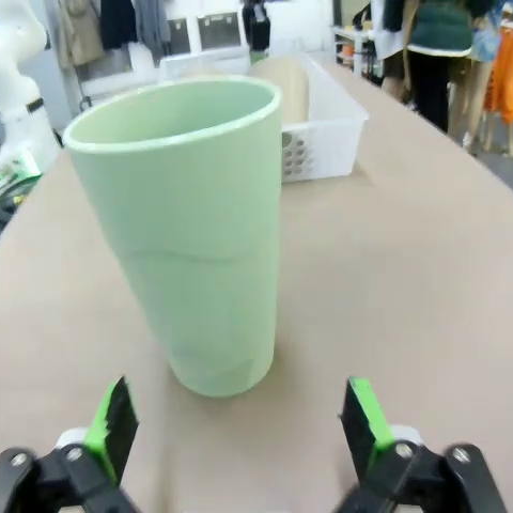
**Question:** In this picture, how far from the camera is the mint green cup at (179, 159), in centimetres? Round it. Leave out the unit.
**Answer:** 11

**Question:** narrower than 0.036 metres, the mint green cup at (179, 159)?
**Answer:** No.

